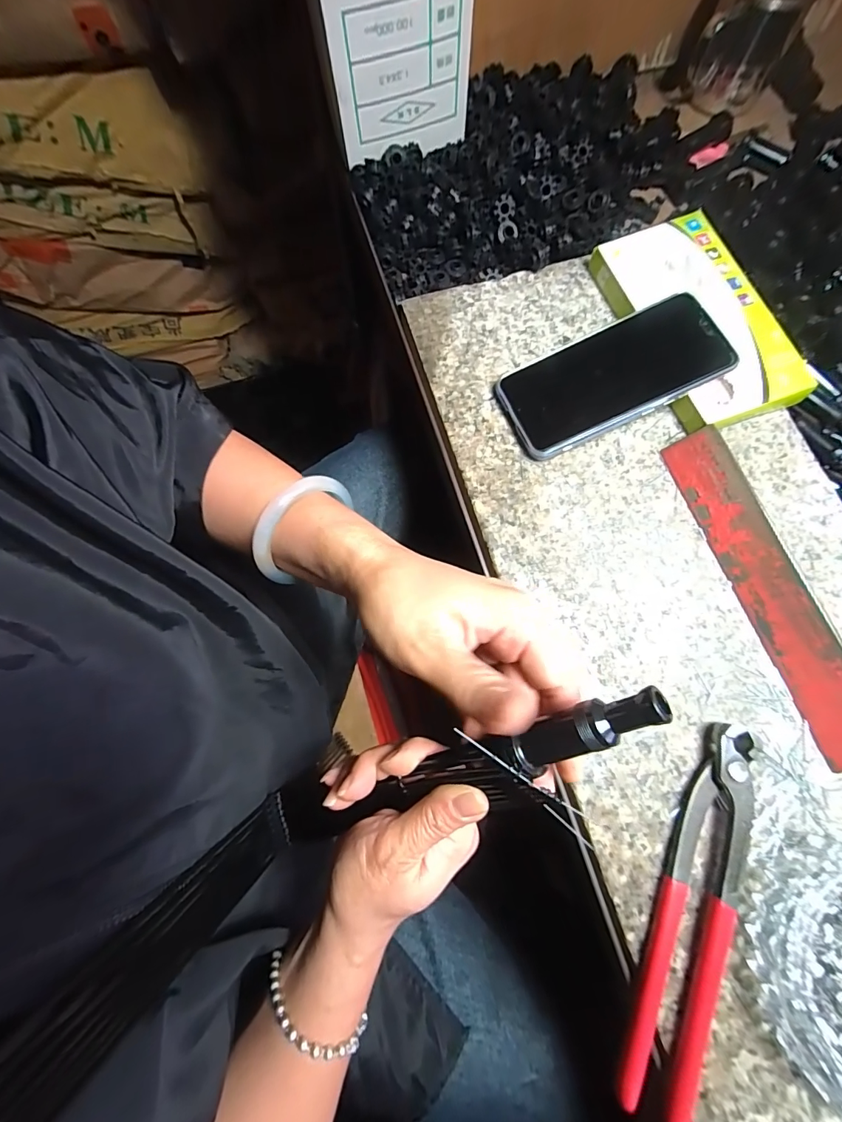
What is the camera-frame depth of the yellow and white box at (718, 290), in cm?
33.3
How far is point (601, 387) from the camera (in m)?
0.311
